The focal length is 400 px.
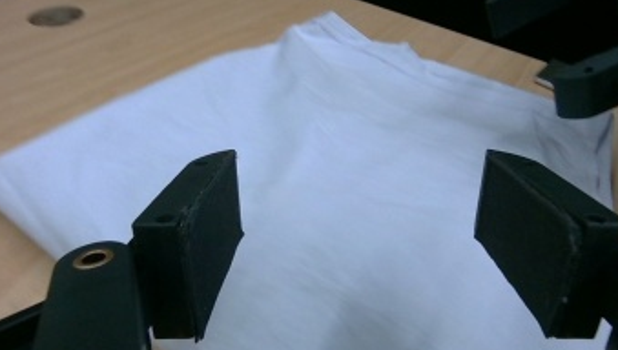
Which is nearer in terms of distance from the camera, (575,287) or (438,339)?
(575,287)

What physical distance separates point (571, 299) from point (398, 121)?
0.236 m

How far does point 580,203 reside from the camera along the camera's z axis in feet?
0.235

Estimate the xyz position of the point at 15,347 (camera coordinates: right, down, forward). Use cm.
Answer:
(-4.8, 2.8, 6.6)

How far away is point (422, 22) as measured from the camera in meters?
0.429

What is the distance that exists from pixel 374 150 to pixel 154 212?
0.207m

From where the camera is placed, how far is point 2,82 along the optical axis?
320 millimetres

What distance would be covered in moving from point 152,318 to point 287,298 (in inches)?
4.73

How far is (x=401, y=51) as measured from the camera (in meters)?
0.360

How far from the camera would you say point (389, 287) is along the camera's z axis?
195 millimetres

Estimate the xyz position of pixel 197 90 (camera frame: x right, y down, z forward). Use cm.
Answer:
(-8.0, -6.1, 28.9)

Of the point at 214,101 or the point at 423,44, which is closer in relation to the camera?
the point at 214,101

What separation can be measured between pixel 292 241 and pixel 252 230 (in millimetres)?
23

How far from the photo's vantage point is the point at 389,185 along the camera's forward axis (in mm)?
244

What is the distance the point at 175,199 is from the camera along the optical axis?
7.9 cm

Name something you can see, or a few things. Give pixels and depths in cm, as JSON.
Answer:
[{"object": "cloth", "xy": [352, 141], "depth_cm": 27.0}]

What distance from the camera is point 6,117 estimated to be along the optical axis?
0.290m

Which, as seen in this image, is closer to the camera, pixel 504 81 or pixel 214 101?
pixel 214 101
